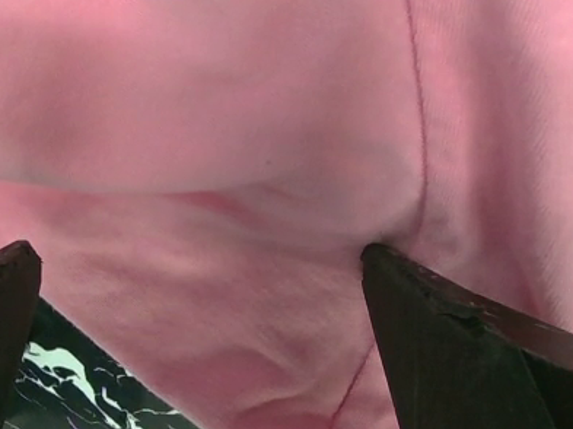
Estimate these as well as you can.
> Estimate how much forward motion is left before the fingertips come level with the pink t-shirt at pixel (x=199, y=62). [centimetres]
2.6 centimetres
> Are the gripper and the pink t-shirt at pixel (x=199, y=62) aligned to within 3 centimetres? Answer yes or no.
No
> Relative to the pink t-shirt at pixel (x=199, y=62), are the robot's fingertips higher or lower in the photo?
Lower
